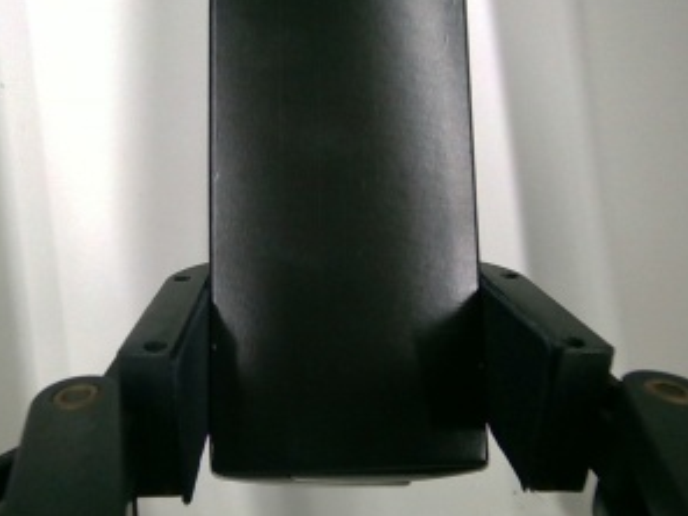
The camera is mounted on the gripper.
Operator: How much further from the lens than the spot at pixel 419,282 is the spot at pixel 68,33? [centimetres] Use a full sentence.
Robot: Depth-wise, the spot at pixel 68,33 exceeds the spot at pixel 419,282 by 5.1 centimeters.
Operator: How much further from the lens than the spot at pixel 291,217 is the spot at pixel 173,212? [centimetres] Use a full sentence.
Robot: Depth-wise, the spot at pixel 173,212 exceeds the spot at pixel 291,217 by 5.8 centimeters.
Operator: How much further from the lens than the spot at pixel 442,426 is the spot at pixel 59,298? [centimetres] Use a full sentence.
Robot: Depth-wise, the spot at pixel 59,298 exceeds the spot at pixel 442,426 by 5.5 centimeters.
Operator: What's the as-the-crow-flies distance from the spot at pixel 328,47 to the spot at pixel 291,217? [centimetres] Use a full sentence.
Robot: The straight-line distance between the spot at pixel 328,47 and the spot at pixel 291,217 is 3.2 centimeters.
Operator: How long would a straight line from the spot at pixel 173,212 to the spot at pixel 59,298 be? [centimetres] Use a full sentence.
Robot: The distance from the spot at pixel 173,212 to the spot at pixel 59,298 is 4.2 centimeters.
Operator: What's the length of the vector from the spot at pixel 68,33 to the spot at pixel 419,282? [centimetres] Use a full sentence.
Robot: The direct distance between the spot at pixel 68,33 and the spot at pixel 419,282 works out to 12.8 centimeters.
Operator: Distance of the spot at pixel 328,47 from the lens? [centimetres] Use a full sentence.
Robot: Seen from the camera, the spot at pixel 328,47 lies at a depth of 9.2 centimeters.
